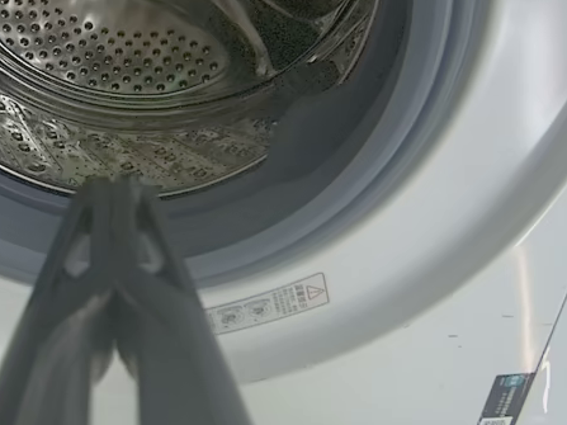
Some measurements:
Can you see whether point (317, 409) or point (279, 198) is farther from the camera?
point (317, 409)
Determine whether point (431, 289) is located at a distance greater than 710 mm from the camera. (Y/N)
N
Depth-wise, how much farther is point (448, 265) than point (513, 0)? (Unit: millimetres) Just the number.
86
Work out whether point (250, 6) or point (532, 260) is the more distant one.
point (250, 6)
